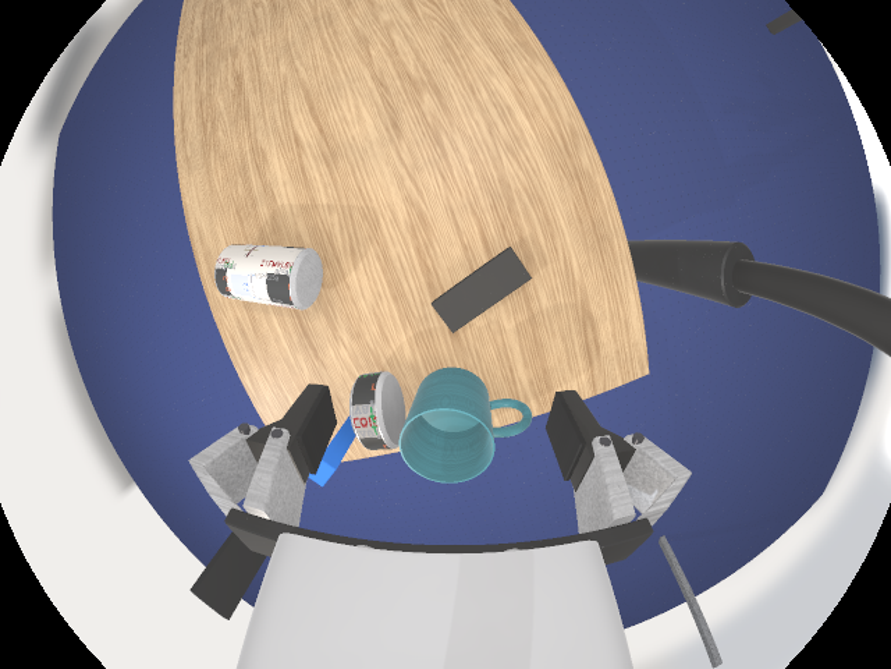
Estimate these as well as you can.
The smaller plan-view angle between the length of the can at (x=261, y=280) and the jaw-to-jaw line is 7°.
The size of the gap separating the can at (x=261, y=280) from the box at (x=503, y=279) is 13 cm.
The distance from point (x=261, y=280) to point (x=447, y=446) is 27 cm.
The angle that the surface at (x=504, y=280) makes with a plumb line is 90°.
